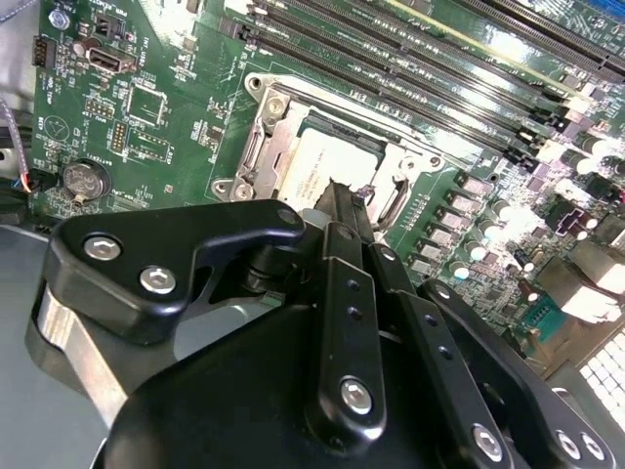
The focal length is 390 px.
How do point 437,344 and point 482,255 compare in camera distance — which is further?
point 482,255

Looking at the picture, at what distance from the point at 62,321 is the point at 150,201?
144 mm

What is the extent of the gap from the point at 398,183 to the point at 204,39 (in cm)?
11.2

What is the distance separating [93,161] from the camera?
0.643ft

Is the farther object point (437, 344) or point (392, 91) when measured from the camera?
point (392, 91)

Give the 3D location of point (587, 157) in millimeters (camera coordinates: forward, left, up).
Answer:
(181, -131, 35)

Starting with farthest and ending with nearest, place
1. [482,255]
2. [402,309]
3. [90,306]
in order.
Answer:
1. [482,255]
2. [402,309]
3. [90,306]

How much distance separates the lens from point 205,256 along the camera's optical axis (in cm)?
8.8

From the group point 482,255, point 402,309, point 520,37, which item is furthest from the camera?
point 482,255

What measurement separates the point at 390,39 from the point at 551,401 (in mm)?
144

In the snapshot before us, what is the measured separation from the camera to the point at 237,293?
10.6 centimetres

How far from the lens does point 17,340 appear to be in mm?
161

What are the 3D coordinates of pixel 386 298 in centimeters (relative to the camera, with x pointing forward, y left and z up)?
(10.3, -2.0, -1.8)

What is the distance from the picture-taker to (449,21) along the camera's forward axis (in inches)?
6.35

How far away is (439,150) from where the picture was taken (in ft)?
0.62

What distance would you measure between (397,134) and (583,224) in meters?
0.11

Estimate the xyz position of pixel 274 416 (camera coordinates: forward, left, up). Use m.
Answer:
(0.062, 0.006, -0.030)

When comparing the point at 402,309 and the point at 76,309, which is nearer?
the point at 76,309

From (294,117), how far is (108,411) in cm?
14.1

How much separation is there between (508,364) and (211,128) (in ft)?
0.52

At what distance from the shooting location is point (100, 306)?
0.222ft

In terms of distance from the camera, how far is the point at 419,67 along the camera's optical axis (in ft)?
0.56

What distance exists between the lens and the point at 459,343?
0.343 ft
